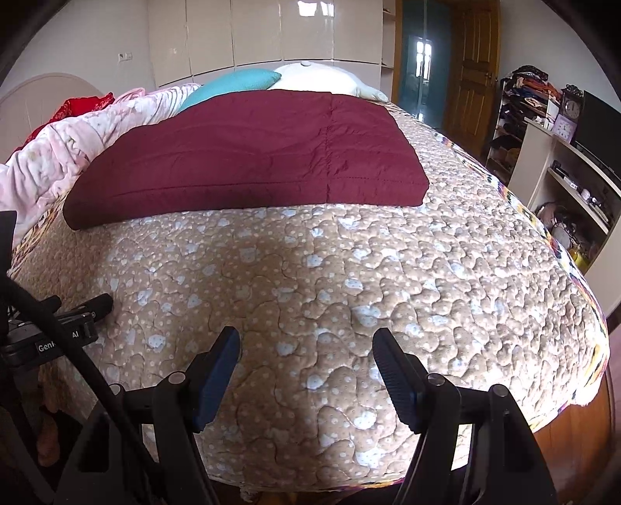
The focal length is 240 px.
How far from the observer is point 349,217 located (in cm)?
22.1

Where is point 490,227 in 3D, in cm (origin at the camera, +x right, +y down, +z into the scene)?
(21.2, -4.7, 21.2)

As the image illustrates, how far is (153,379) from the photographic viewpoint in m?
0.119

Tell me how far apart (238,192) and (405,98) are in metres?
3.294

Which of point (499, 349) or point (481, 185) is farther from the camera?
point (481, 185)

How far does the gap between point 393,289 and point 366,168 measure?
112 millimetres

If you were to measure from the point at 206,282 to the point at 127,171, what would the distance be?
0.605ft

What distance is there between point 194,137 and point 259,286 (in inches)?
7.39

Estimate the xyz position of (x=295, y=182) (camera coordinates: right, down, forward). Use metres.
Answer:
(-0.009, -0.076, 0.203)

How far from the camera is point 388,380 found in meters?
0.090

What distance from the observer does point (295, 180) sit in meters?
0.202

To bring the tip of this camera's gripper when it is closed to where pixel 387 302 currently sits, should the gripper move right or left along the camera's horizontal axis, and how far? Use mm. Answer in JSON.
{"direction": "right", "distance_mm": 54}

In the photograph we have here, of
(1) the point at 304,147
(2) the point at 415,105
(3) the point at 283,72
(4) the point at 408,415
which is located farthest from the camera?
(2) the point at 415,105

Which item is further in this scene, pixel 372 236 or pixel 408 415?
pixel 372 236

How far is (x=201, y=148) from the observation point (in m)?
0.208

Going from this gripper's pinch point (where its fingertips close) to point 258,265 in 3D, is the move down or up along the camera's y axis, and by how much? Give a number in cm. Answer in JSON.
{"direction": "up", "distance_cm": 3.9}

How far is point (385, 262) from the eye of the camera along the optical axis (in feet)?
0.595

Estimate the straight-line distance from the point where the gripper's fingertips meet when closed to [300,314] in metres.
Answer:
0.025

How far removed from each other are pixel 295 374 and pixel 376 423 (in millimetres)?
56

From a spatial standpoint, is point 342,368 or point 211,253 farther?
point 211,253

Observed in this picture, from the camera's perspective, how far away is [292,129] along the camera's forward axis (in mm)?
248

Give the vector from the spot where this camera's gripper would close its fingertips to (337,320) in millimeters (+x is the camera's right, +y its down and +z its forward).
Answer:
(18, -3, 19)

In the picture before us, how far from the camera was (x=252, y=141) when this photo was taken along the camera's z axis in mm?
228

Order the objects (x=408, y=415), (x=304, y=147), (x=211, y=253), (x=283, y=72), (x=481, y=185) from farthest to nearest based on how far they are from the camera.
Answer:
(x=283, y=72)
(x=481, y=185)
(x=304, y=147)
(x=211, y=253)
(x=408, y=415)

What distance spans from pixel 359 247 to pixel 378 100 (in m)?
0.924

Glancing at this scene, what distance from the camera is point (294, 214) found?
22.6cm

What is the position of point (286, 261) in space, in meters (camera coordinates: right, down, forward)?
(-0.016, -0.005, 0.185)
